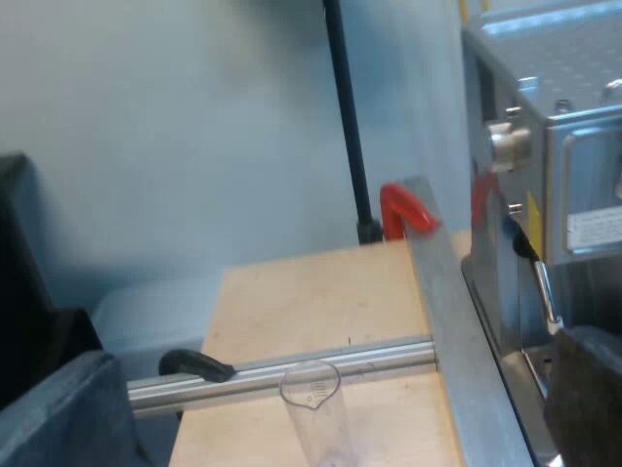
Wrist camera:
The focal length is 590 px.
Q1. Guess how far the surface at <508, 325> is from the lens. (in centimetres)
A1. Approx. 55.0 cm.

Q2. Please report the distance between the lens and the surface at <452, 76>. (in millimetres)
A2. Approx. 1184 mm.

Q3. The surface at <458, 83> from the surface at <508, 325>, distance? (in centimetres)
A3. Approx. 75.5 cm.

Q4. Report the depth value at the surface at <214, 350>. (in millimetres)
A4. Approx. 729 mm.

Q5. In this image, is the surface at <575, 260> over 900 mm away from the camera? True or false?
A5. False.

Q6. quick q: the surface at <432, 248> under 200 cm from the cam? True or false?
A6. True.

